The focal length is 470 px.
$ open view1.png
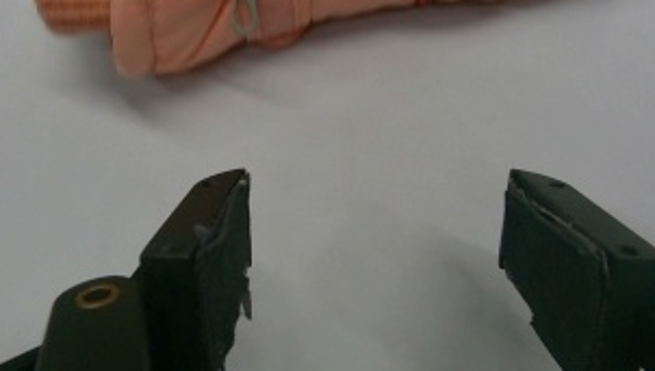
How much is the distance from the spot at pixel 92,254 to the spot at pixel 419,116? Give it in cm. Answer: 11.1 centimetres
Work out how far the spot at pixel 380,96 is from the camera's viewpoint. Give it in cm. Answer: 15.9 centimetres
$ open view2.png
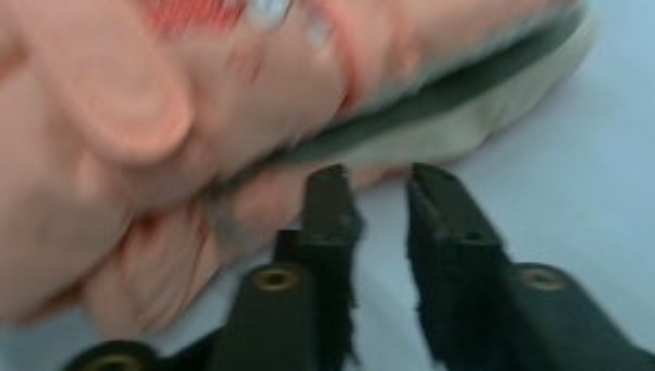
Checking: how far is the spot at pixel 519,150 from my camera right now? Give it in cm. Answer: 17.1 centimetres
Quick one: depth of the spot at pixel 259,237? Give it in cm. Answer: 15.2 centimetres
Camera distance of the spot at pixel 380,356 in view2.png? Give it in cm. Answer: 14.6 centimetres
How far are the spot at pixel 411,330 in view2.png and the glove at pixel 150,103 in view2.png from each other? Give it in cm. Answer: 10.1 centimetres
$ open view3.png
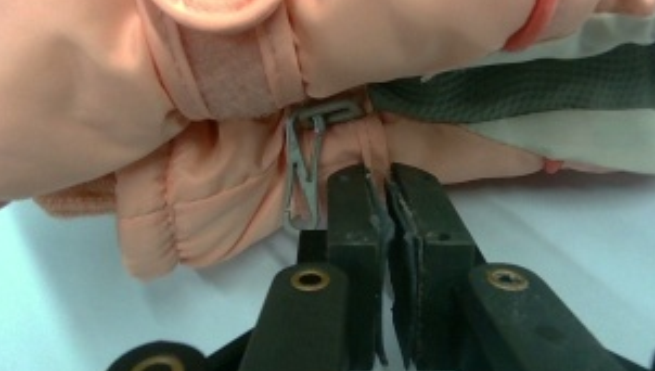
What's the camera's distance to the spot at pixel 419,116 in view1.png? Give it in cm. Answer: 15.4 centimetres
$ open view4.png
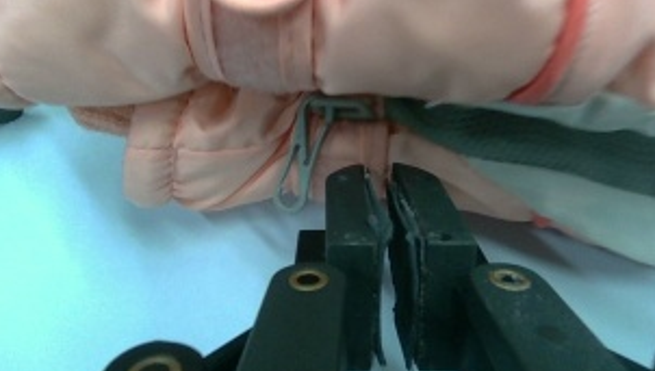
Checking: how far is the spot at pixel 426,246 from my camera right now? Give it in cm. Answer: 7.2 centimetres
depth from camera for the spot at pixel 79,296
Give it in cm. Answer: 13.2 centimetres
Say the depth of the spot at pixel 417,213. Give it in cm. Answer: 8.0 centimetres
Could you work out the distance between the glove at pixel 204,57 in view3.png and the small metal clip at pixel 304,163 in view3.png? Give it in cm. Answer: 2.9 centimetres
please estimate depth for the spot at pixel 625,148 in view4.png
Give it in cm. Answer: 8.2 centimetres
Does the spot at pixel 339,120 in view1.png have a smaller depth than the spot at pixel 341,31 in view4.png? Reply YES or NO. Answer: NO
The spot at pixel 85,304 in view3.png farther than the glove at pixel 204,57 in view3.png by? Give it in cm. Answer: 5.3 centimetres
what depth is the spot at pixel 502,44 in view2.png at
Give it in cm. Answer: 15.1 centimetres
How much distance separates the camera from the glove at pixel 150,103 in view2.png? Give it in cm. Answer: 11.0 centimetres
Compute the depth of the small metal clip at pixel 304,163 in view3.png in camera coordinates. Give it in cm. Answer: 10.0 centimetres
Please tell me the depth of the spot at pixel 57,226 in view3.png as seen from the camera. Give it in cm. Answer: 15.8 centimetres
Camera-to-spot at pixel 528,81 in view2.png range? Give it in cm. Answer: 16.4 centimetres
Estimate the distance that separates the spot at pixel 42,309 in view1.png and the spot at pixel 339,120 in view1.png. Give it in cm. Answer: 10.5 centimetres
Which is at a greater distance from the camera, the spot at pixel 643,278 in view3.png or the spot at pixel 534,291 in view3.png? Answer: The spot at pixel 643,278 in view3.png
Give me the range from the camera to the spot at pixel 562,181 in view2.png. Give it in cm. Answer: 16.3 centimetres
